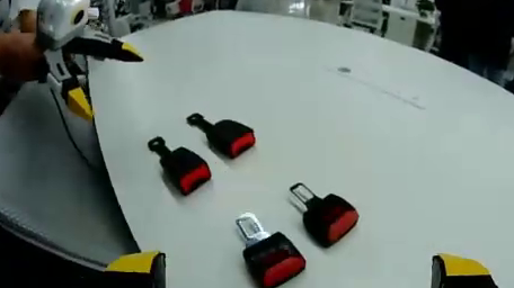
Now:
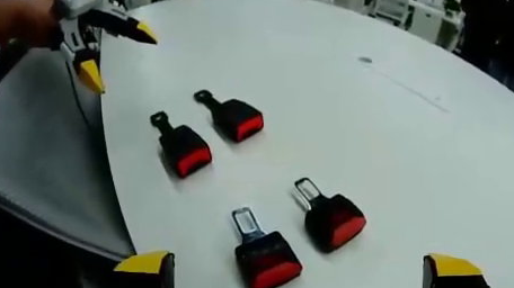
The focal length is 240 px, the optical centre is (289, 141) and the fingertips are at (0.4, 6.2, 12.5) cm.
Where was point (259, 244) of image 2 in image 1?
[265, 246]
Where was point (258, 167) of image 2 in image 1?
[255, 178]
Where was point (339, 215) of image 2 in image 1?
[334, 212]
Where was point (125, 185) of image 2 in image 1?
[132, 206]
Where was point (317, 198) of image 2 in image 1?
[311, 200]
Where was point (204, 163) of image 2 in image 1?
[204, 180]
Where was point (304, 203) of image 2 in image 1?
[301, 205]
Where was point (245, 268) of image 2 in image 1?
[254, 268]
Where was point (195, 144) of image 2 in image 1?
[194, 163]
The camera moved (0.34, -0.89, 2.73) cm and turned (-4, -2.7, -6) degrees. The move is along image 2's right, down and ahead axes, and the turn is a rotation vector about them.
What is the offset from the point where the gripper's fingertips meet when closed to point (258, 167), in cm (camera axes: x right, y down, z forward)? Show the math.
In image 1: (255, 178)
Lens distortion: small
Corrected for the turn = (255, 178) rotated by (4, 2.7, 6) degrees = (264, 158)
Shift in y = 158 - 167 = -9 px, too small to triangulate
Depth by eye ≈ 30.2 cm
Right of the camera = (x - centre x) * depth / focal length = (258 - 289) * 30.2 / 240 = -3.9 cm
Down from the camera = (y - centre y) * depth / focal length = (167 - 141) * 30.2 / 240 = 3.3 cm
Offset = (right, down, depth) - fingertips = (-3.9, 3.3, 30.2) - (0.4, 6.2, 12.5) = (-4.3, -2.9, 17.7) cm
Between the fingers? no
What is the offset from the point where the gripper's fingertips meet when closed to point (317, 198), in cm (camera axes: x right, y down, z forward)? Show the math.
In image 1: (311, 200)
Lens distortion: too large to triangulate
Depth by eye ≈ 25.9 cm
Right of the camera ≈ 3.0 cm
Down from the camera ≈ 6.3 cm
Offset = (right, down, depth) - fingertips = (3.0, 6.3, 25.9) - (0.4, 6.2, 12.5) = (2.6, 0.1, 13.4) cm
Between the fingers? no
